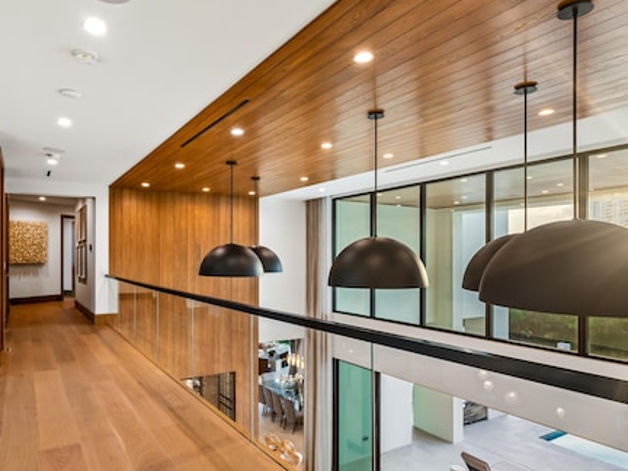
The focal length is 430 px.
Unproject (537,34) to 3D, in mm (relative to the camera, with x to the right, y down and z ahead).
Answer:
(1306, -1191, 2810)

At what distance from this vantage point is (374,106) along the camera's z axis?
159 inches

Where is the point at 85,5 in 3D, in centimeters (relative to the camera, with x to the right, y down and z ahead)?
(-131, -131, 237)

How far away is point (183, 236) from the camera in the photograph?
8.66 m

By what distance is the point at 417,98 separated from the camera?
384cm

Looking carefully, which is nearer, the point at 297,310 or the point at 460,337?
the point at 460,337

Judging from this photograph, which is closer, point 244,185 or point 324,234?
point 244,185

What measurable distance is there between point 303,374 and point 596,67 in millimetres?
5910

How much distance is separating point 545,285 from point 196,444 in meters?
2.46

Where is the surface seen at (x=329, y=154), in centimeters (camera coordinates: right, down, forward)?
(17, -106, 579)

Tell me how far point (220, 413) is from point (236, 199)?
635 cm

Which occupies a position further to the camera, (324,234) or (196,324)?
(324,234)

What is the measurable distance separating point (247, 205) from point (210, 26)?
22.9 ft

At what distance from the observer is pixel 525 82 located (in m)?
3.55

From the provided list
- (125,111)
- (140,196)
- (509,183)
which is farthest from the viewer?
(140,196)

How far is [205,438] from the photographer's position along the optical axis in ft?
9.74

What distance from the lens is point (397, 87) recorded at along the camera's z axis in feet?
11.8

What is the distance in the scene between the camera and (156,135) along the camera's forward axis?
4.89 metres

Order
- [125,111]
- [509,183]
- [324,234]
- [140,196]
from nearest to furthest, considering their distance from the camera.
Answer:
[125,111]
[509,183]
[140,196]
[324,234]

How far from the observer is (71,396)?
12.4ft

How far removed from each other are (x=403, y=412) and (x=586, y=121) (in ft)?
12.5

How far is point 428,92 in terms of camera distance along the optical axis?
372 centimetres

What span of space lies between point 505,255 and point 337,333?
2.78 ft
